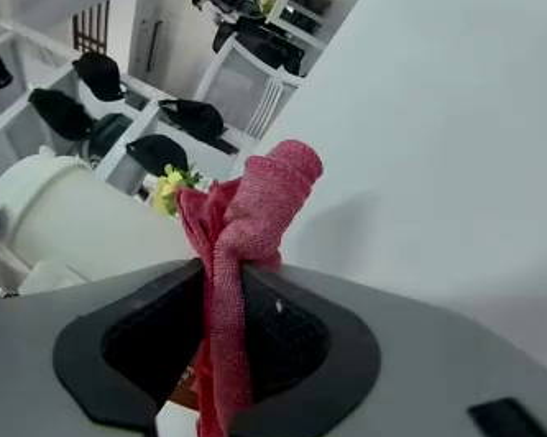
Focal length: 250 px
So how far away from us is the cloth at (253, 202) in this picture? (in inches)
Around 4.3in
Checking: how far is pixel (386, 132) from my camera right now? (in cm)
Around 16.5cm
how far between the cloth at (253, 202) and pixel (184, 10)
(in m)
Around 4.936m
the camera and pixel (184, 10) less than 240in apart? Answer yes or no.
Yes
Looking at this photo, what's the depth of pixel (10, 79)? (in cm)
Around 51.1cm
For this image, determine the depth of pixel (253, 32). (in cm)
Around 165.9cm
